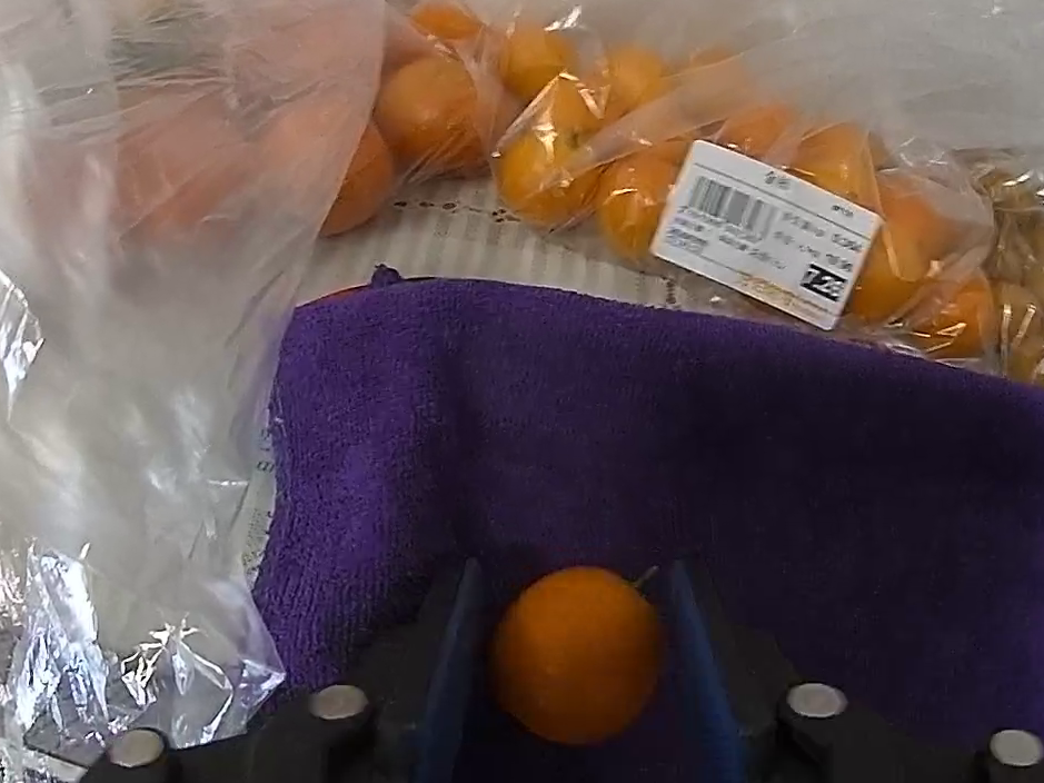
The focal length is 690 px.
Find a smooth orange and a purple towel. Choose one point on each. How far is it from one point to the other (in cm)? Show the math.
Smooth orange: pixel (632, 190), depth ≈ 18.4 cm
Purple towel: pixel (972, 552), depth ≈ 15.9 cm
Offset in the image plane ≈ 13.5 cm
Depth offset = 18.4 − 15.9 = 2.5 cm
Straight-line distance = √(offset in the image plane² + depth offset²) = √(13.5² + 2.5²) = 13.7 cm
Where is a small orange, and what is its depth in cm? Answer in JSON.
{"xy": [533, 55], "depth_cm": 18.0}
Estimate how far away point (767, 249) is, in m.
0.181
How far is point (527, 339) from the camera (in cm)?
13.6
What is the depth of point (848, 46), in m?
0.186
